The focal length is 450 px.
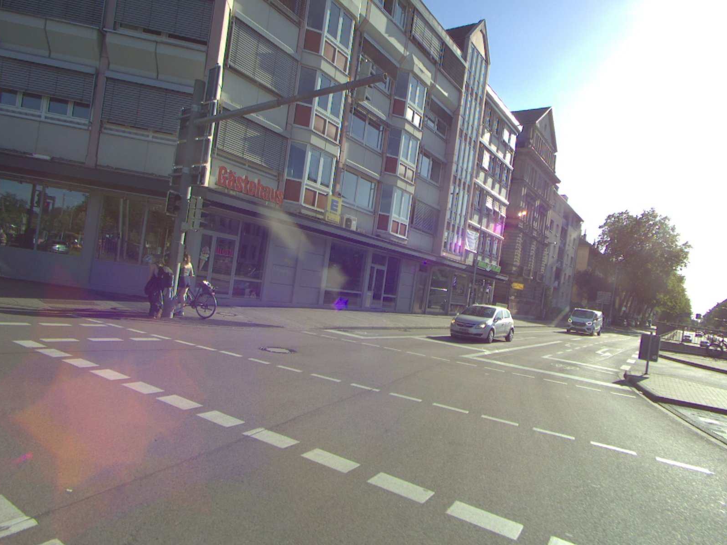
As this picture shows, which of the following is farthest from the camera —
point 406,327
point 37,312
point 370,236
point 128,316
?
point 370,236

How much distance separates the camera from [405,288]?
27065 millimetres

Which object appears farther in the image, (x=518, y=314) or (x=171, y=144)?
(x=518, y=314)

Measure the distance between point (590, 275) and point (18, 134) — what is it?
74.8 meters

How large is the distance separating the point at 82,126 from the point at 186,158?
5.34 meters

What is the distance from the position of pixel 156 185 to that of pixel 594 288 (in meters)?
72.8

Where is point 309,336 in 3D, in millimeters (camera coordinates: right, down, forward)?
(-1519, 1746, 12796)

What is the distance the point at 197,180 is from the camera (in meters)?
12.5

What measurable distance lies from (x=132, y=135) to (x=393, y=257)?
14.4m

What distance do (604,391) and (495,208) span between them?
28.4 metres

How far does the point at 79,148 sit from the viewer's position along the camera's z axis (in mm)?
14779

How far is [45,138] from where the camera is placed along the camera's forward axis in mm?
14706

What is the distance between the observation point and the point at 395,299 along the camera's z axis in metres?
26.3

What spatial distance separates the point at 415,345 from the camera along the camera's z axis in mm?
13627

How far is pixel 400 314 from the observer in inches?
1014

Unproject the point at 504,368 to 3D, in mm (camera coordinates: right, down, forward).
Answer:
(3585, 2347, 11194)

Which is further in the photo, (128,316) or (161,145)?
(161,145)

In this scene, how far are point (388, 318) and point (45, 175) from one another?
47.5ft

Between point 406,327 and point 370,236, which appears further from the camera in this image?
point 370,236

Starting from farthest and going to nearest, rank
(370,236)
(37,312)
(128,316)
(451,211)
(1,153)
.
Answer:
(451,211)
(370,236)
(1,153)
(128,316)
(37,312)

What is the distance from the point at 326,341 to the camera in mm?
11881

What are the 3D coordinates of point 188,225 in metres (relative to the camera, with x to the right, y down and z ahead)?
(-4.71, -1.23, 12.41)

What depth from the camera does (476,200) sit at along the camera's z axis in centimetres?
3313
